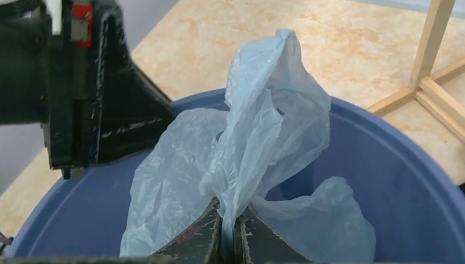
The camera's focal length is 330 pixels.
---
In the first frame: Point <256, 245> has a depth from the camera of 8.3 centimeters.
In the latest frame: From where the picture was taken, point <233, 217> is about 10.6 centimeters away.
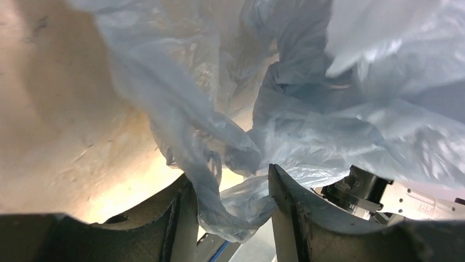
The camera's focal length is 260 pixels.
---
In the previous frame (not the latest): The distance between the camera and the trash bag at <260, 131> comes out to 12.1 centimeters.
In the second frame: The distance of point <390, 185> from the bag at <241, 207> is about 37.4 centimeters.
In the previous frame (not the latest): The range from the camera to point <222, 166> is 11.5 centimeters.
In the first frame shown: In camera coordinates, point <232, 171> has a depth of 11.5 centimeters.
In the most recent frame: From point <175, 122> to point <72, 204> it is 7.0 centimeters.
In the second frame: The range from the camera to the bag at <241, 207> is 13.0 centimeters.
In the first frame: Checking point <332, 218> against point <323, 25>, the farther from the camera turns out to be point <323, 25>.
